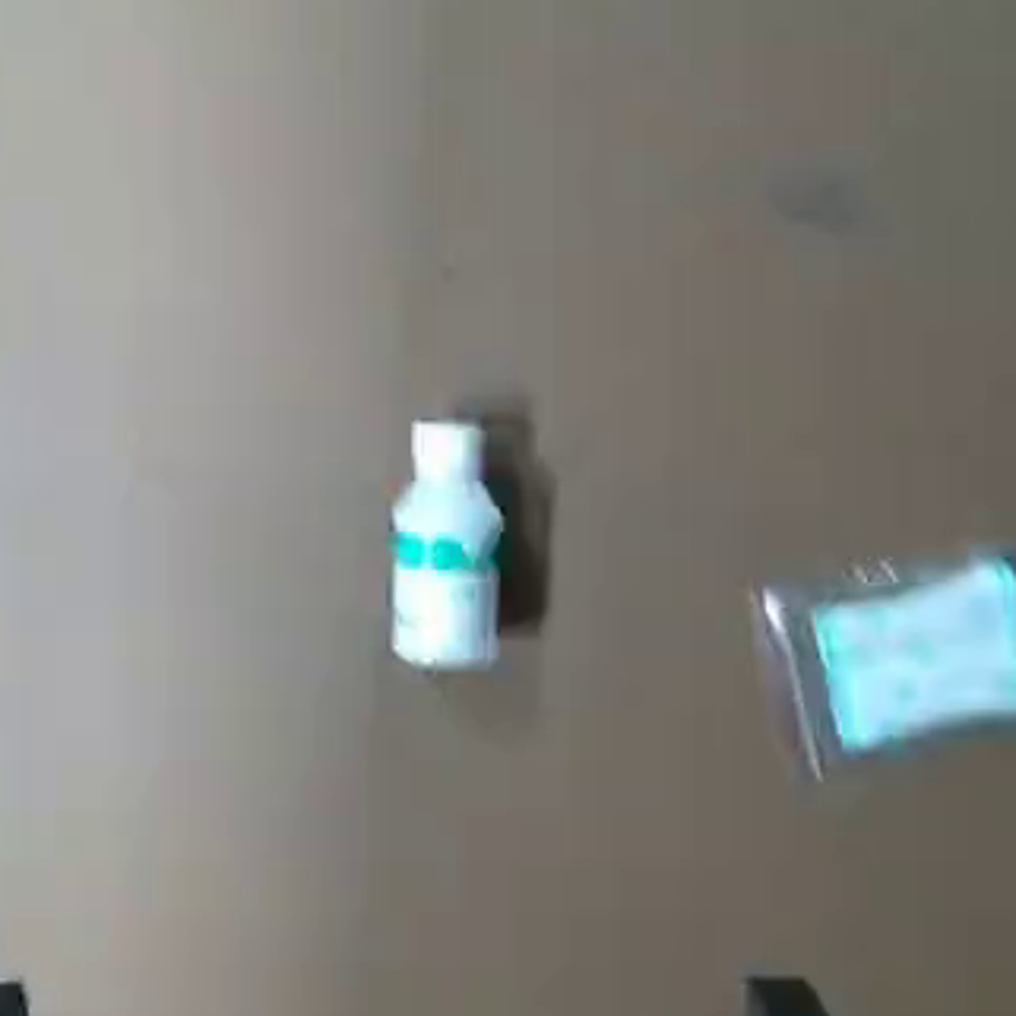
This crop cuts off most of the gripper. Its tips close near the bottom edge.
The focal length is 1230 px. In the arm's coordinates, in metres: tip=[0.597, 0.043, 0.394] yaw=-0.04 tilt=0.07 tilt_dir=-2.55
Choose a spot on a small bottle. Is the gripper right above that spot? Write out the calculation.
Small bottle: at (444, 517)
Spot straight below the gripper: (497, 558)
Error right in the image ≈ -0.021 m
Error up in the image ≈ 0.018 m
Image right, in the arm's axes = (cos(yaw), sin(yaw)) = (cos(-0.04), sin(-0.04)) = (0.999, -0.040)
Image up, in the arm's axes = (-sin(yaw), cos(yaw)) = (0.040, 0.999)
Move = error right × image right + error up × image up = -0.021 × (0.999, -0.040) + 0.018 × (0.040, 0.999) = (-0.020, 0.019) m
New position = tip + move = (0.597, 0.043) + (-0.020, 0.019) = (0.577, 0.062) m
Distance to move = √((-0.020)² + 0.019²) = 0.028 m
Lined up (within 0.02 m)? 0.028 ≥ 0.02, so no
